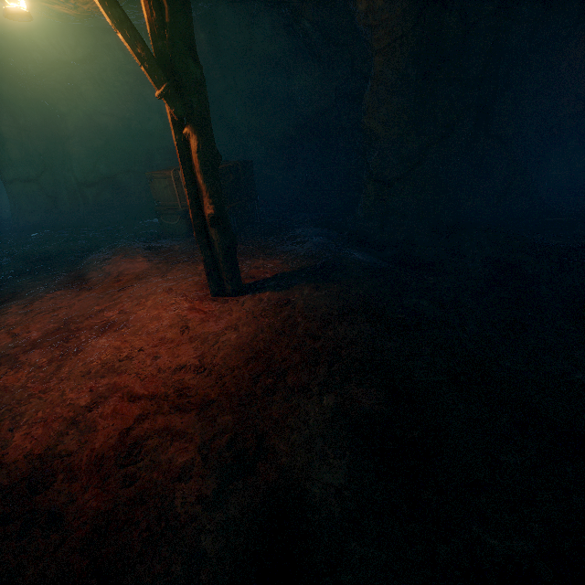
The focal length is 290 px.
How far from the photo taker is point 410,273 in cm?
509

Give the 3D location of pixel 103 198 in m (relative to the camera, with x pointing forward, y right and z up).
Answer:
(10.68, -6.89, 3.42)

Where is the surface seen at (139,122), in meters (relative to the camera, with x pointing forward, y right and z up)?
(10.40, -5.44, 6.03)

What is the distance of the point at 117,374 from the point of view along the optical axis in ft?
11.0

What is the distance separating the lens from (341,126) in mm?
8141

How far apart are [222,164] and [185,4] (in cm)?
456

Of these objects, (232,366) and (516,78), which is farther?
(516,78)

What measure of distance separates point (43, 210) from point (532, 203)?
568 inches

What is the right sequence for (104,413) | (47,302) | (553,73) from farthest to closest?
(553,73), (47,302), (104,413)

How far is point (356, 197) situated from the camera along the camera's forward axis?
8656 millimetres

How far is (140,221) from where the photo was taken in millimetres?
10062

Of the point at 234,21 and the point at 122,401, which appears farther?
the point at 234,21

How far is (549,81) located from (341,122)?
504 centimetres

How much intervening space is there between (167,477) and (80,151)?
36.9ft

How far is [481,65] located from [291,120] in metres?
4.73

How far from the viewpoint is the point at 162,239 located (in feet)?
26.3

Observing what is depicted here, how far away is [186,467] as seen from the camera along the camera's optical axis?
2375 mm

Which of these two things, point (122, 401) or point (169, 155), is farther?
point (169, 155)

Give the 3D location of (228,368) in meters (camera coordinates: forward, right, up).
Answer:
(3.32, -0.72, -0.87)

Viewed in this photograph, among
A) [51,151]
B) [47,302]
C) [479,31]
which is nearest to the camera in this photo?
[47,302]

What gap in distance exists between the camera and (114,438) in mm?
2668

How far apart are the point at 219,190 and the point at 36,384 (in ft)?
10.6

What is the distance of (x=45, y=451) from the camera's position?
2.59 metres
